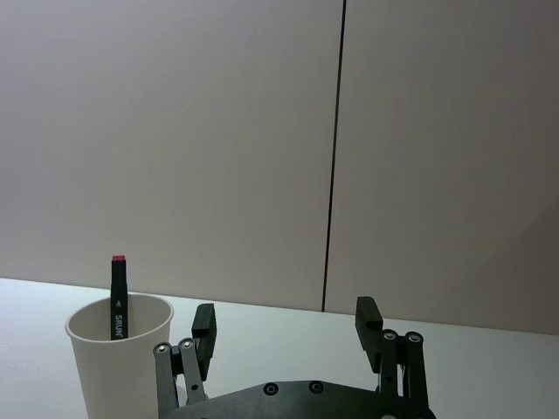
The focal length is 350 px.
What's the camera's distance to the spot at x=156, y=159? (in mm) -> Around 552 mm
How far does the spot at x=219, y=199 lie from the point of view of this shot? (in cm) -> Around 55.1 cm
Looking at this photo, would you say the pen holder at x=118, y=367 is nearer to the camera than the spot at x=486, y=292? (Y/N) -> Y
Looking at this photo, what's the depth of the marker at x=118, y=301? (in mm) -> Around 331 mm
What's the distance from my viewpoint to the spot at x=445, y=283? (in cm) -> Around 52.4 cm
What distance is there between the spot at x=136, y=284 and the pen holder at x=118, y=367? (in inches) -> Around 13.6 in
